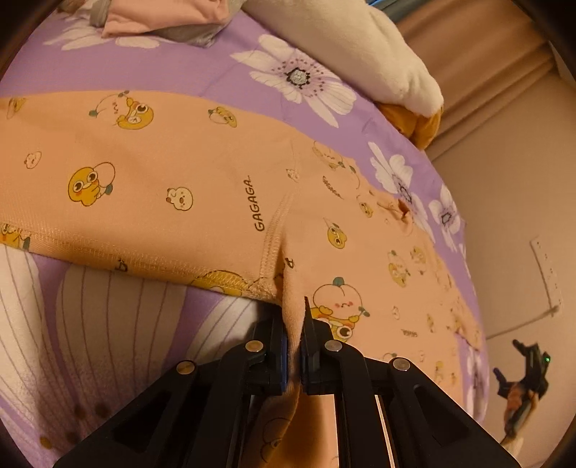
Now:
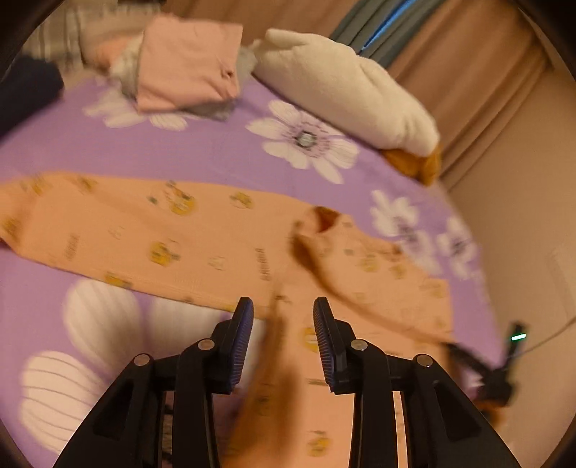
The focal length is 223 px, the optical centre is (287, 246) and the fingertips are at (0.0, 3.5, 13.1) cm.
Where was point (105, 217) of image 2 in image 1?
[26, 142]
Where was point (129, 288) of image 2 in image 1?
[27, 249]
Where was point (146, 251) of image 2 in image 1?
[65, 184]
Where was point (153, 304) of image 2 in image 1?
[61, 277]
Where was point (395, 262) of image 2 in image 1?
[404, 222]
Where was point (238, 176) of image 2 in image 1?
[218, 95]
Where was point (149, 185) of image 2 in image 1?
[95, 97]
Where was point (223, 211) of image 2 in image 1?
[192, 126]
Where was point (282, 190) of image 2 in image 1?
[274, 115]
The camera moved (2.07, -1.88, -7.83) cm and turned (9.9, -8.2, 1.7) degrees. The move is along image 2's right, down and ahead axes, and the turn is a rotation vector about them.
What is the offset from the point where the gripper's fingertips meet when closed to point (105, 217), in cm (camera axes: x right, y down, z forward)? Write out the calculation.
Same point in image 1: (26, 142)
Lens distortion: too large to triangulate
Depth by eye ~ 14.8 cm
Right of the camera ~ -16.1 cm
Down from the camera ~ -2.6 cm
From the fingertips = (right, down, depth) - fingertips = (-16.1, -2.6, 14.8) - (0.0, 3.5, 13.1) = (-16.1, -6.1, 1.7) cm
Between the fingers? no
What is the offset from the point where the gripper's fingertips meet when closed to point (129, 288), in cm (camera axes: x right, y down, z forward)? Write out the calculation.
Same point in image 1: (27, 249)
Lens distortion: too large to triangulate
Depth by eye ~ 13.4 cm
Right of the camera ~ -11.8 cm
Down from the camera ~ 3.1 cm
From the fingertips = (right, down, depth) - fingertips = (-11.8, 3.1, 13.4) - (0.0, 3.5, 13.1) = (-11.8, -0.4, 0.3) cm
Between the fingers? no
